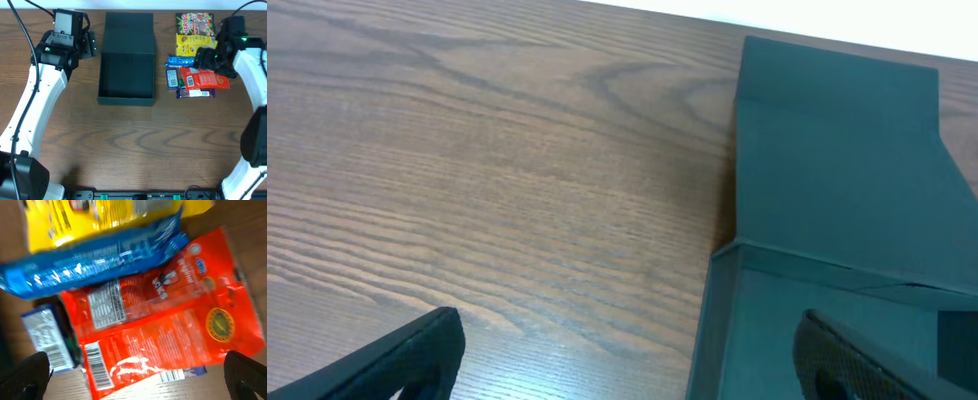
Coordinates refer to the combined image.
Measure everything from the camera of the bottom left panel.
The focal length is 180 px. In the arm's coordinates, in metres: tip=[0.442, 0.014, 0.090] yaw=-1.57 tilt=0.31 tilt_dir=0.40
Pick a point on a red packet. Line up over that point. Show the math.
Red packet: at (163, 328)
Spot straight below the gripper: (142, 333)
Gap right in the picture: about 0.017 m
Gap up in the picture: about 0.005 m
Picture right, in the arm's axes = (cos(yaw), sin(yaw)) = (cos(-1.57), sin(-1.57)) = (0.001, -1.000)
Picture up, in the arm's axes = (-sin(yaw), cos(yaw)) = (1.000, 0.001)
Move = gap right * picture right + gap up * picture up = 0.017 * (0.001, -1.000) + 0.005 * (1.000, 0.001) = (0.005, -0.017) m
New position = tip + move = (0.442, 0.014) + (0.005, -0.017) = (0.447, -0.003) m
Distance to move = sqrt(0.005^2 + (-0.017)^2) = 0.018 m
Lined up before the move (within 0.02 m)? 0.018 < 0.02, so yes
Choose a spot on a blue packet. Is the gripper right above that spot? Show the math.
Blue packet: at (91, 261)
Spot straight below the gripper: (142, 333)
Gap right in the picture: about -0.042 m
Gap up in the picture: about 0.057 m
Picture right, in the arm's axes = (cos(yaw), sin(yaw)) = (cos(-1.57), sin(-1.57)) = (0.001, -1.000)
Picture up, in the arm's axes = (-sin(yaw), cos(yaw)) = (1.000, 0.001)
Move = gap right * picture right + gap up * picture up = -0.042 * (0.001, -1.000) + 0.057 * (1.000, 0.001) = (0.057, 0.042) m
New position = tip + move = (0.442, 0.014) + (0.057, 0.042) = (0.499, 0.056) m
Distance to move = sqrt(0.057^2 + 0.042^2) = 0.071 m
Lined up (within 0.02 m)? 0.071 >= 0.02, so no
